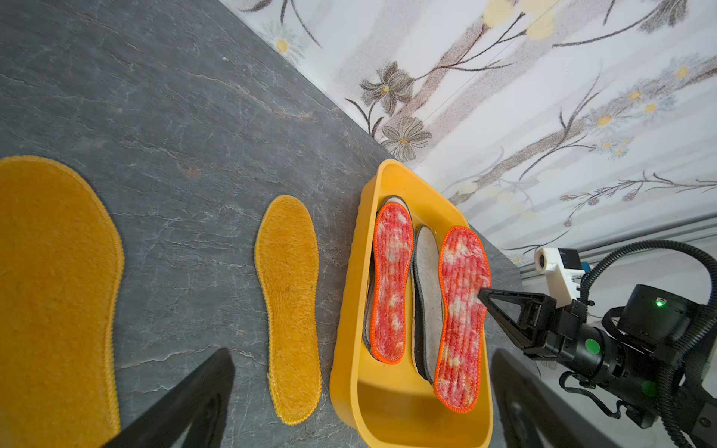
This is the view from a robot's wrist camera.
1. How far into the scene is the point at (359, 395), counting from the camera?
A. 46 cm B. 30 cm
B
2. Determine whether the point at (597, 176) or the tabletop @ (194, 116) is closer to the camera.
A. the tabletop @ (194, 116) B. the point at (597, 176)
A
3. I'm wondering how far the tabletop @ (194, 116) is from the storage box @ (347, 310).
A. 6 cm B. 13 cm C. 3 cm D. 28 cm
D
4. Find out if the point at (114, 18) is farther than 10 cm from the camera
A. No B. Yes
B
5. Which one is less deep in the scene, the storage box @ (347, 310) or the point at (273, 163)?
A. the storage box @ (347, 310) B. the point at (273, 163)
A
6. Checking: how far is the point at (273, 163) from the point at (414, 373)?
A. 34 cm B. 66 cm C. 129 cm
A
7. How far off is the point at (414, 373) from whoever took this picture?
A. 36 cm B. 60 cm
A
